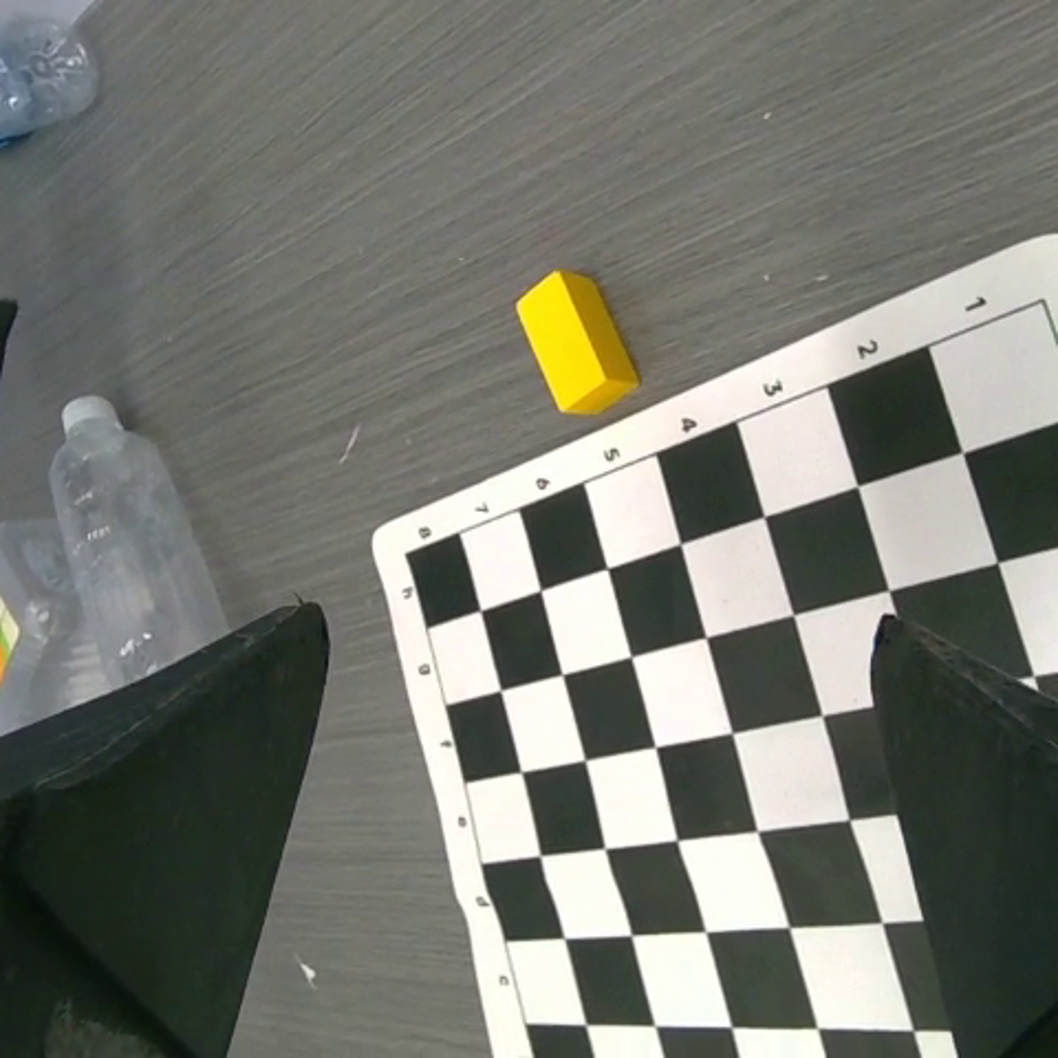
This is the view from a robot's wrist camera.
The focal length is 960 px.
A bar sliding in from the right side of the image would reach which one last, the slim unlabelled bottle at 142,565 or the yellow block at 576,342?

the slim unlabelled bottle

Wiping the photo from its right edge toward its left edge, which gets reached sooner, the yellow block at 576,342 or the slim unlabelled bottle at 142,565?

the yellow block

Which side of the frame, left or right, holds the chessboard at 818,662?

right

